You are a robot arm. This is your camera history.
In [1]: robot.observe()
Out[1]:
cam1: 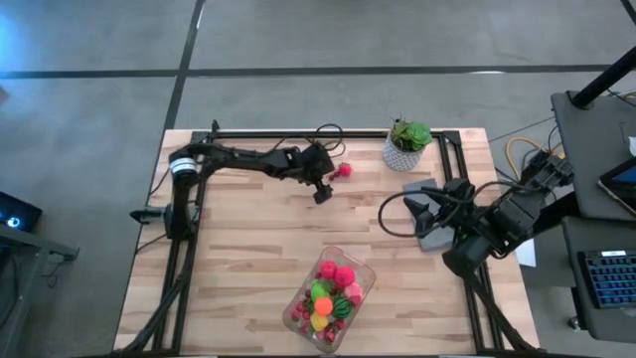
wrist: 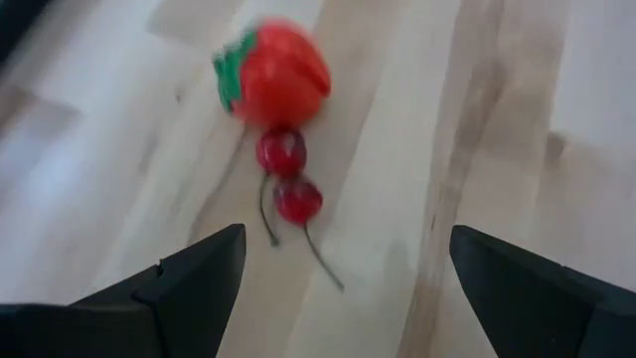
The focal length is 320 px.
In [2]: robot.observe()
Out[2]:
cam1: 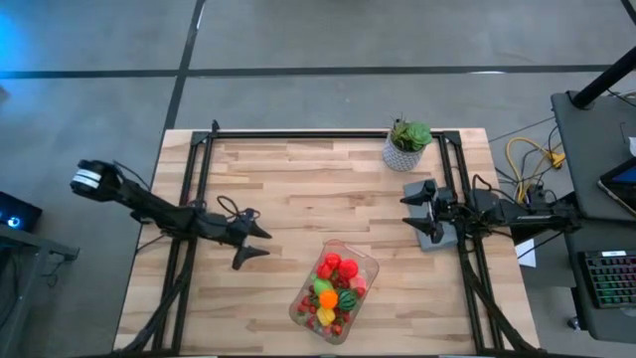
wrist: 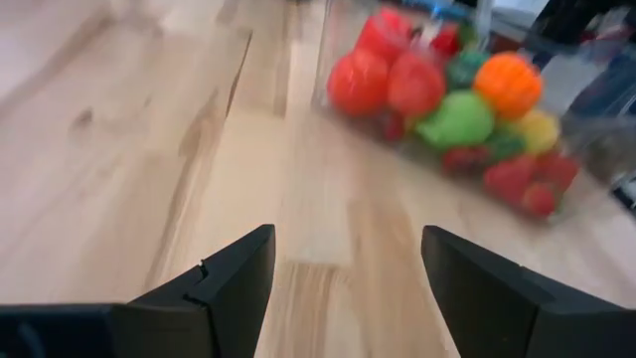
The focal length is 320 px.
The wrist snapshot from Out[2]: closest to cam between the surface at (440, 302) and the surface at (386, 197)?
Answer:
surface at (440, 302)
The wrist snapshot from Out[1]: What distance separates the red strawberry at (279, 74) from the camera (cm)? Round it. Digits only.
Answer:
13
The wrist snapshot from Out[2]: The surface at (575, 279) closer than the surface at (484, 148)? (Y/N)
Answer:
Y
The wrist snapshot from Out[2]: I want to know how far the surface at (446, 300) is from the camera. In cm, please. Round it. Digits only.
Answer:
9
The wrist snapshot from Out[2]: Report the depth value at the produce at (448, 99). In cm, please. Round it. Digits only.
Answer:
25
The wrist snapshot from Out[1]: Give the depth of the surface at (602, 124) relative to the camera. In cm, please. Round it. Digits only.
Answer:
16
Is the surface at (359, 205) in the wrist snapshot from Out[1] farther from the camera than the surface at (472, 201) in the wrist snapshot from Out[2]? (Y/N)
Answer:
N
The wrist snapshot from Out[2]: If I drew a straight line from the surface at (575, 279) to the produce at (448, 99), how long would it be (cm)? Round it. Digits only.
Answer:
15
